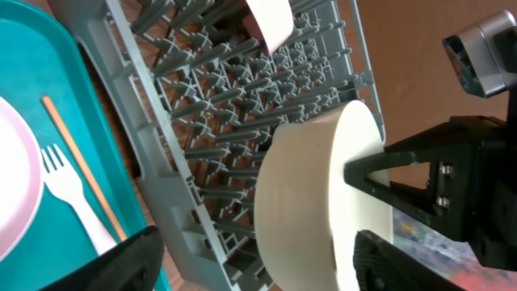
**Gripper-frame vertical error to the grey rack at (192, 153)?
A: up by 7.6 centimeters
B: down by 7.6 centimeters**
B

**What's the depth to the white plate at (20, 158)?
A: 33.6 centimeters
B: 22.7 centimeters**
B

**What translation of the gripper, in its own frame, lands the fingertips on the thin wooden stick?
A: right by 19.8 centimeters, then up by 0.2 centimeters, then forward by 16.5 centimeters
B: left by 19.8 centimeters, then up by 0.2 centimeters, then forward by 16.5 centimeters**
B

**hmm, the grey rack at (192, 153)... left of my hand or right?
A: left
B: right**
A

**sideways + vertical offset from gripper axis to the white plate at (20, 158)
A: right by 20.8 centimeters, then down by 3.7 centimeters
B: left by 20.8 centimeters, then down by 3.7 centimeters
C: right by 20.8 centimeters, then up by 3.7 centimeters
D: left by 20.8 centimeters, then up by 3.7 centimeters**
B

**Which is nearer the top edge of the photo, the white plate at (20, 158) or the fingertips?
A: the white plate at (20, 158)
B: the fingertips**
A

